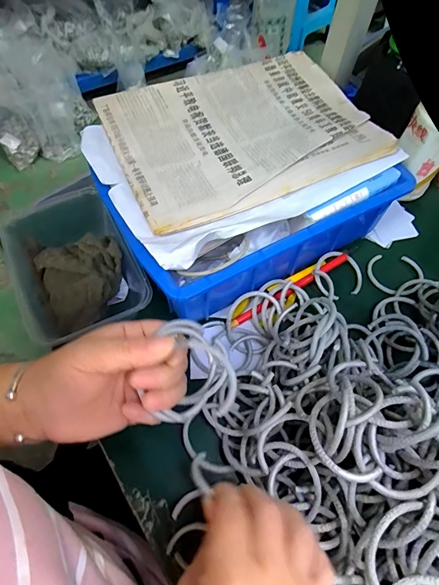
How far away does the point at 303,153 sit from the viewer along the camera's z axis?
0.354 metres

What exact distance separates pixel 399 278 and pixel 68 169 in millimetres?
1491

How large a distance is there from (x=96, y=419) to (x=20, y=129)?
1725mm

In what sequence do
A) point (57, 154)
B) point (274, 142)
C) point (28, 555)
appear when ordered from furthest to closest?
1. point (57, 154)
2. point (274, 142)
3. point (28, 555)

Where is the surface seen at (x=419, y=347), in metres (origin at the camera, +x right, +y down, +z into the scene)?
(0.185, 0.051, 0.320)

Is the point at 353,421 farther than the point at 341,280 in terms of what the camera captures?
No

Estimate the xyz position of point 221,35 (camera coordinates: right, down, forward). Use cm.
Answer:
(0.9, -116.1, 156.5)

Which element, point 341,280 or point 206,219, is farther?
point 341,280

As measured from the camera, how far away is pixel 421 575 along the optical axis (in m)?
0.203

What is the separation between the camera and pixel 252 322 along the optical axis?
37.5cm

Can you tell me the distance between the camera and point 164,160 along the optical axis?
35.3 cm

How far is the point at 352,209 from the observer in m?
0.341

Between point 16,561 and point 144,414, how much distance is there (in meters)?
0.097

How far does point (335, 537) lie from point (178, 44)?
6.191ft

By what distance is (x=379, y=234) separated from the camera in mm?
439

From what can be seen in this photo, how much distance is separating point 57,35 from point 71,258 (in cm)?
173.9

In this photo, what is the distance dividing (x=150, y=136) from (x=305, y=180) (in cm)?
16.8

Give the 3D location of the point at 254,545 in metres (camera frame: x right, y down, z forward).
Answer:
(0.020, 0.145, 0.199)

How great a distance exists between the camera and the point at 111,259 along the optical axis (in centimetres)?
35.7

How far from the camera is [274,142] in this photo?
367mm

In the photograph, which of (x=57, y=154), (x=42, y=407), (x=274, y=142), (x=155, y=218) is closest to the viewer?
(x=42, y=407)

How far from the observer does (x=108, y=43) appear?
1563 mm

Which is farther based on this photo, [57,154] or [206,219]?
[57,154]
